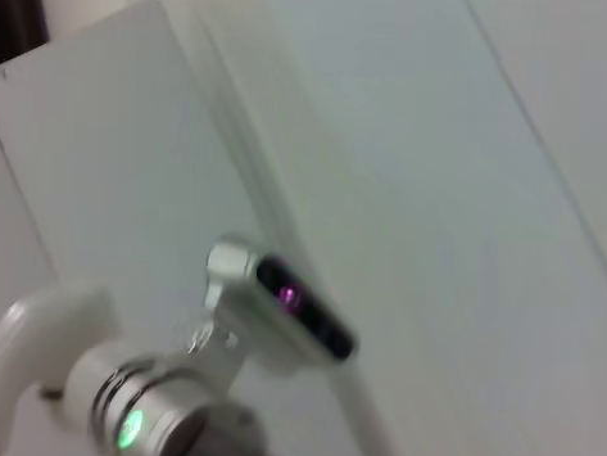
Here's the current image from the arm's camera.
### Identify whichever of the spot at pixel <239, 204> and the spot at pixel <539, 39> lies farther from the camera.
The spot at pixel <239, 204>

### Distance of the spot at pixel <128, 229> from the lens? In metres, please.
1.31 m

### how far between the spot at pixel <565, 177> and the spot at pixel <128, 229>
In metres, please.
0.89 m

### The spot at pixel <170, 127> or the spot at pixel <534, 306>, farther from camera?
The spot at pixel <170, 127>

### Kindly provide the distance between the spot at pixel <539, 39> and the spot at pixel <128, 233>. In metres, please.
0.92 m

